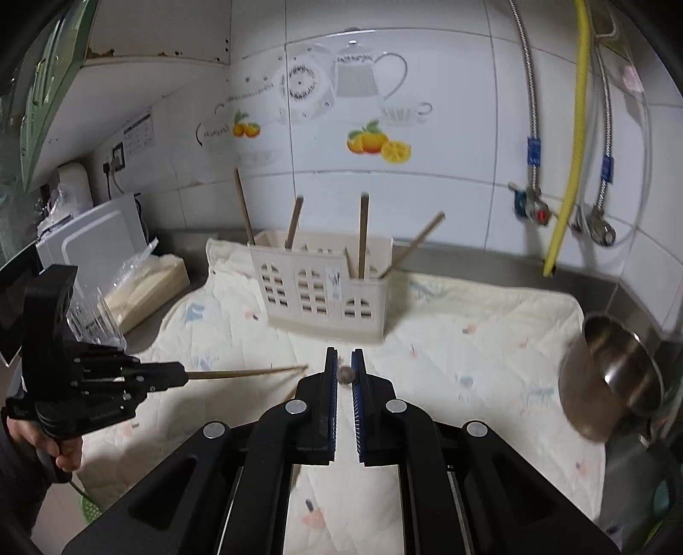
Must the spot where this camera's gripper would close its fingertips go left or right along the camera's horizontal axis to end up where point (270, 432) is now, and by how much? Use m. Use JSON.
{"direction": "left", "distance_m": 0.021}

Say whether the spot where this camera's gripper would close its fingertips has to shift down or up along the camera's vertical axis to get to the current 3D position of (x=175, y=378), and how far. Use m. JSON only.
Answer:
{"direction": "down", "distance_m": 0.044}

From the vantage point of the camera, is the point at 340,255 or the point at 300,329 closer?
the point at 340,255

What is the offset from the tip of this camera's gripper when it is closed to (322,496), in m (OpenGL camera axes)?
(-0.019, -0.161, -0.067)

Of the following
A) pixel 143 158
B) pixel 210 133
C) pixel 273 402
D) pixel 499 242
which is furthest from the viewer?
pixel 143 158

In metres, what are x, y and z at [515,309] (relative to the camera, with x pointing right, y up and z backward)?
(0.291, -0.031, -0.369)

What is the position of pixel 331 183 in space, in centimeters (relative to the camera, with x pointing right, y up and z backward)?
(-1.5, 17.8, -41.6)

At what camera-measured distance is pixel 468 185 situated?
34.4cm

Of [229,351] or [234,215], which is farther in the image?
[234,215]

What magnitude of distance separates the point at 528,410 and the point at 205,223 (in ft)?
2.316

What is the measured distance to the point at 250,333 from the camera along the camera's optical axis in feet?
1.332

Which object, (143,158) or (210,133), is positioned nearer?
(210,133)

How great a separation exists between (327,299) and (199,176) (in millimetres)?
418

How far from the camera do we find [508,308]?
1.224ft

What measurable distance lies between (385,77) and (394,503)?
530 millimetres

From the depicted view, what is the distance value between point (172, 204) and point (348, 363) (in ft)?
1.913

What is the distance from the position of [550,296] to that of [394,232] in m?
0.300

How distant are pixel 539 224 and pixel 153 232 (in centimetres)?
86.1

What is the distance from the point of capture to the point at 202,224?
21.79 inches

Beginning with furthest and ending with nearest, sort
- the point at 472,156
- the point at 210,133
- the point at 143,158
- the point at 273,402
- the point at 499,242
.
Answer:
the point at 143,158
the point at 210,133
the point at 499,242
the point at 472,156
the point at 273,402

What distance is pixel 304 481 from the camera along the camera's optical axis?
210 mm

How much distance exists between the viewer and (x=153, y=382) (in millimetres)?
173

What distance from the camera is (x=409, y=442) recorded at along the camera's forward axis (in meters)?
0.063

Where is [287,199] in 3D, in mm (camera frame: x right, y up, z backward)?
(-97, 167, -455)

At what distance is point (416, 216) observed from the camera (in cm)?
40.0

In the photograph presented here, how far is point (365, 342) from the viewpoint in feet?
1.243

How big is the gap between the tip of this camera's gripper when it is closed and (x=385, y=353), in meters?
0.247
